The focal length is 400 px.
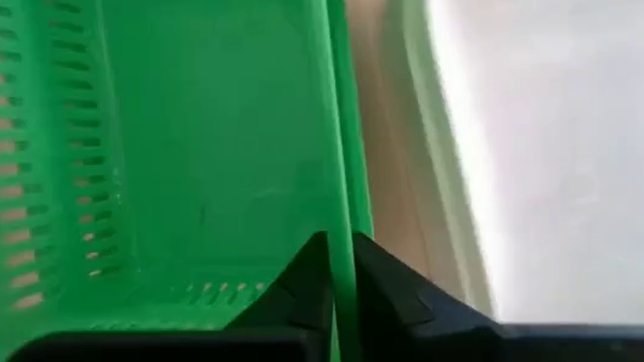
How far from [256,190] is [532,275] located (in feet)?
0.489

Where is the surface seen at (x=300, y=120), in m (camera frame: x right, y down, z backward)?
(-0.009, -0.024, -0.160)

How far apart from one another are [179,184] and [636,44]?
228 millimetres

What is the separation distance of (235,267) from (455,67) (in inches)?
5.51

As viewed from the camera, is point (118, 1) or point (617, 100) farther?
point (617, 100)

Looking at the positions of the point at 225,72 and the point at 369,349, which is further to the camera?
the point at 225,72

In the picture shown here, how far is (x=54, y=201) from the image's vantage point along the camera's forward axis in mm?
143

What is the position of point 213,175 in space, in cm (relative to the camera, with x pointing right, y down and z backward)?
(-4.7, -0.2, -16.7)

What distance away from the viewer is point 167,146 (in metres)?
0.168

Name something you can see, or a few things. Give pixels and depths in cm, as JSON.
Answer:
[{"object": "white basket", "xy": [540, 133], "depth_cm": 19.9}]

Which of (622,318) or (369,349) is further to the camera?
(622,318)

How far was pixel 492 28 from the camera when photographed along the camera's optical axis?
0.193m

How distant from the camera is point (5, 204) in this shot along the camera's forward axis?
4.99 inches

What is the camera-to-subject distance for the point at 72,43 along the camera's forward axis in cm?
15.5

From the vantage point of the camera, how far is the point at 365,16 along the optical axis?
0.618ft

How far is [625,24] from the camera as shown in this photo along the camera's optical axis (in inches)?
7.80

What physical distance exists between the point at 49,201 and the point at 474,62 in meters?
0.195

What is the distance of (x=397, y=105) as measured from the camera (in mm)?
190
